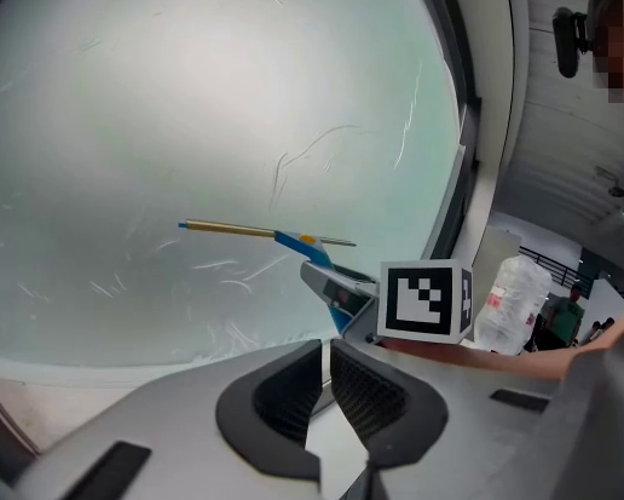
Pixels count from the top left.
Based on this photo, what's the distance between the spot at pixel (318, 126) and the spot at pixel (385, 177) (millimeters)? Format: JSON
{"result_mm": 259}
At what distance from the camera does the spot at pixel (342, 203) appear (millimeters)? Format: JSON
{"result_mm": 371}
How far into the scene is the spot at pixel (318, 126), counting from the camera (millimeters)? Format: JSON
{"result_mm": 266}
